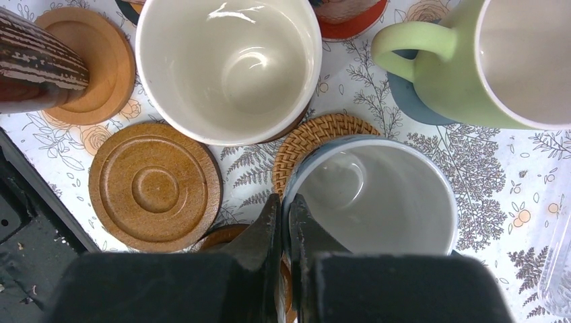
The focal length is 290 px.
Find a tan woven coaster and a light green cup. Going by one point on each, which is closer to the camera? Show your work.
Tan woven coaster: pixel (328, 127), depth: about 23.4 cm
Light green cup: pixel (475, 48), depth: about 13.0 cm
Depths: 13.0 < 23.4
Closer to the camera: light green cup
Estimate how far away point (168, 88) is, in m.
0.141
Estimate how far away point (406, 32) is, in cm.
14.3
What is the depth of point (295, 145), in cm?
23.6
